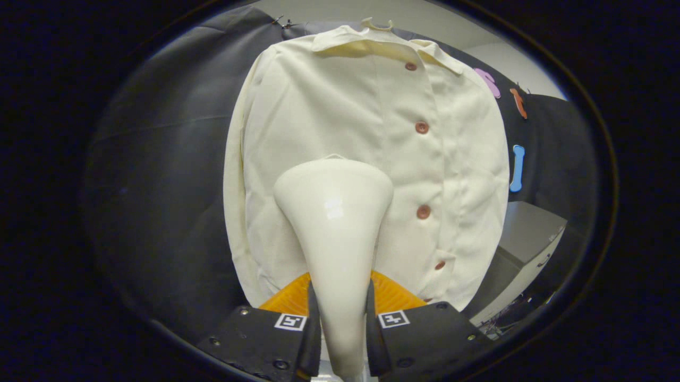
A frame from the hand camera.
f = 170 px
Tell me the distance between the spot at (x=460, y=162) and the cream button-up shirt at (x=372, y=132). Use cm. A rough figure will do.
10 cm

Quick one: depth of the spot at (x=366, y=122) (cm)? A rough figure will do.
15 cm

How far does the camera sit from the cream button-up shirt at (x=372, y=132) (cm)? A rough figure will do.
15 cm

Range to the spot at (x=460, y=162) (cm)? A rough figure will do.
15 cm

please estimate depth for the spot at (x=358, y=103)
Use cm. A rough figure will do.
14 cm

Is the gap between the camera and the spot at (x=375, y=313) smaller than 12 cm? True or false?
true

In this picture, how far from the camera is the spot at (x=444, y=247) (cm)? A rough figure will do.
17 cm

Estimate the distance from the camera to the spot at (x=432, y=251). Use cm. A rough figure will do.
17 cm

